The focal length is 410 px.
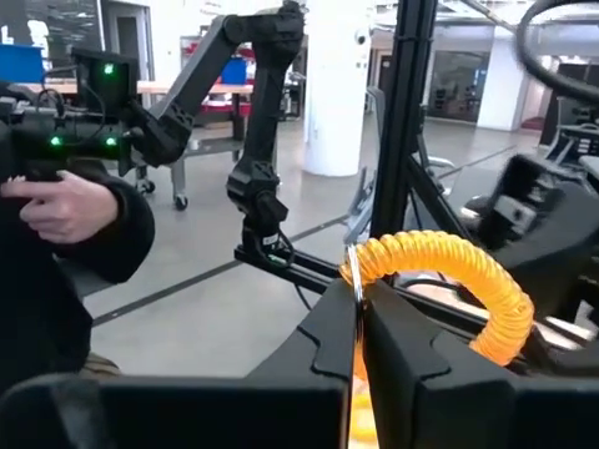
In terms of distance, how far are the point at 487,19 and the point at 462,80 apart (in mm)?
666

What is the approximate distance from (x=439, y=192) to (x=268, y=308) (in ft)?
5.551

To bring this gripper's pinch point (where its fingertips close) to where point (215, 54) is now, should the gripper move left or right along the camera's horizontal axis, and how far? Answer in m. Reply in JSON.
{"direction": "left", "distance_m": 0.136}

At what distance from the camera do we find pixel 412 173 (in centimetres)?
49.1

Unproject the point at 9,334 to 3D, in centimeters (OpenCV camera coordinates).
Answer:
(-31.5, 12.0, 45.1)

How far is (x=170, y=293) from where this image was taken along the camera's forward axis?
2.161 meters

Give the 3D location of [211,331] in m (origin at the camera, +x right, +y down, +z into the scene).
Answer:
(-0.401, 0.489, 1.875)

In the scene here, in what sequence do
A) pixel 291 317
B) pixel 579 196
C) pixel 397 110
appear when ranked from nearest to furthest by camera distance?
1. pixel 579 196
2. pixel 397 110
3. pixel 291 317

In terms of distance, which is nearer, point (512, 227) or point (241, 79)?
point (512, 227)

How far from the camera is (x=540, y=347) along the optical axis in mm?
444

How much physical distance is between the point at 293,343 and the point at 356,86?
3872 millimetres

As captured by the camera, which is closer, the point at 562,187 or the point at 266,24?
the point at 562,187

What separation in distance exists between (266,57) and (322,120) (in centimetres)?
331.3

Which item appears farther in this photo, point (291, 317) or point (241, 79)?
point (241, 79)

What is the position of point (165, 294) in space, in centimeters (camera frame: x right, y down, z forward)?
(-69.8, 36.8, 214.6)

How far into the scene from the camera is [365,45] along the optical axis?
351.5 cm

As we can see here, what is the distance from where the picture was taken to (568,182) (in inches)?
6.69

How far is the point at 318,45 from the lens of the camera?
3.607 m

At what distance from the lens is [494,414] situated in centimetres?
3.7

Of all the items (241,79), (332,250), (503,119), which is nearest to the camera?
(332,250)

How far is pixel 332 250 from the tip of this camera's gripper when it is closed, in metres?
2.670

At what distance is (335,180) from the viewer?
427.5 cm

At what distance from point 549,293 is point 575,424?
0.148 meters

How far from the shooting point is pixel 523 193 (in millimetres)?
212

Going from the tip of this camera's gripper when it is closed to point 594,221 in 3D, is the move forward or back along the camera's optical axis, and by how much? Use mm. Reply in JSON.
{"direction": "forward", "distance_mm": 45}

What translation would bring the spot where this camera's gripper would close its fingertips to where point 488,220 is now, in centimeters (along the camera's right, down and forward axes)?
(9.1, -2.1, 11.5)

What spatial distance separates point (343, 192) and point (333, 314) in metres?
3.843
